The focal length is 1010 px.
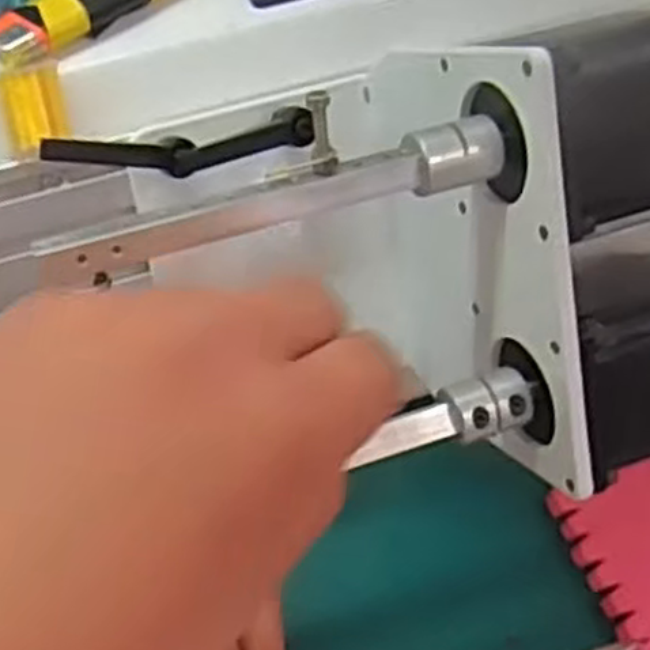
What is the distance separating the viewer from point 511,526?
437 mm

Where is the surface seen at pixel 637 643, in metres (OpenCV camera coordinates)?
(0.121, 0.125, 0.414)

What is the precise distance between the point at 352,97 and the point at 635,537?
212 millimetres

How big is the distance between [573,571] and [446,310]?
12.5 cm

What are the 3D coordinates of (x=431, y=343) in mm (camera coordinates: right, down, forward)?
(41, 7, 408)

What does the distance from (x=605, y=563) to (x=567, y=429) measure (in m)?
0.13

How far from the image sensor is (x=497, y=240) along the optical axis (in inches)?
12.81

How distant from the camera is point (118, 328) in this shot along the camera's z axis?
224mm

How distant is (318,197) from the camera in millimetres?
289

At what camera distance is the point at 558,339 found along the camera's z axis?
0.31m

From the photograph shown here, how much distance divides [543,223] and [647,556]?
0.623 ft

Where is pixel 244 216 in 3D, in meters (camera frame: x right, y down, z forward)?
(-0.023, -0.031, 0.283)

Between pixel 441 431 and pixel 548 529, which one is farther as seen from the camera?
pixel 548 529

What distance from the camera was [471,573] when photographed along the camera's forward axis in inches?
16.70

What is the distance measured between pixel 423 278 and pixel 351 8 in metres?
0.11

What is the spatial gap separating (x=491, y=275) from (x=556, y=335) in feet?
0.12

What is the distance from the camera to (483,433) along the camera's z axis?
323 mm

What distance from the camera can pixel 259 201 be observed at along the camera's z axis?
28.5cm

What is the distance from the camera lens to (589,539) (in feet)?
1.41
